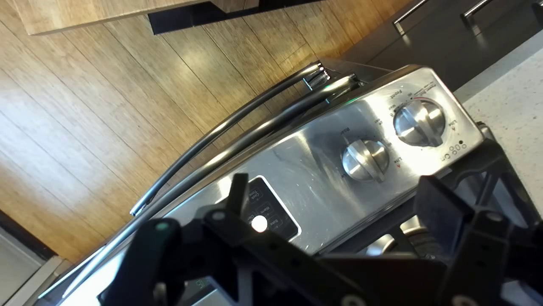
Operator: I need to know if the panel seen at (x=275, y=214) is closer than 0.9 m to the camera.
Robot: Yes
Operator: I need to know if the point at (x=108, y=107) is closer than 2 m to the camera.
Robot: Yes
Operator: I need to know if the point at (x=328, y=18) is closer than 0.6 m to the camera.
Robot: No
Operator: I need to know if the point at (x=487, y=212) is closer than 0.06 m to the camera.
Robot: No
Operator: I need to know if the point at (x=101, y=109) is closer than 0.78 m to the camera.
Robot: No
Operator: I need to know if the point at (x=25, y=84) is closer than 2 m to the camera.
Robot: Yes
